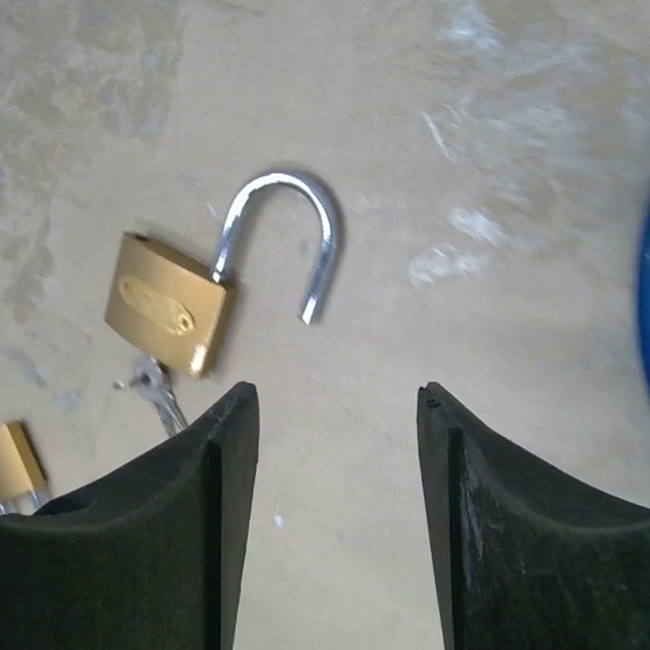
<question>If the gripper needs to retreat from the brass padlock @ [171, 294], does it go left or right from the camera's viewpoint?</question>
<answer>right</answer>
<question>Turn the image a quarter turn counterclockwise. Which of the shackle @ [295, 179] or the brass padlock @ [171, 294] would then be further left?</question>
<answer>the shackle</answer>
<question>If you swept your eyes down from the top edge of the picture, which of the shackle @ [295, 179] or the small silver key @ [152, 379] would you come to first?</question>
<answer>the shackle</answer>
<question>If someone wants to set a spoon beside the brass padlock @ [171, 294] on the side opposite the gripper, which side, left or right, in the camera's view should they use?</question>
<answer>left</answer>
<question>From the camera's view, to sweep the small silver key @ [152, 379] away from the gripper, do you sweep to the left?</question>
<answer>yes</answer>
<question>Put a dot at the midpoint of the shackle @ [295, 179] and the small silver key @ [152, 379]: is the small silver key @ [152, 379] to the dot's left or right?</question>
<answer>left</answer>
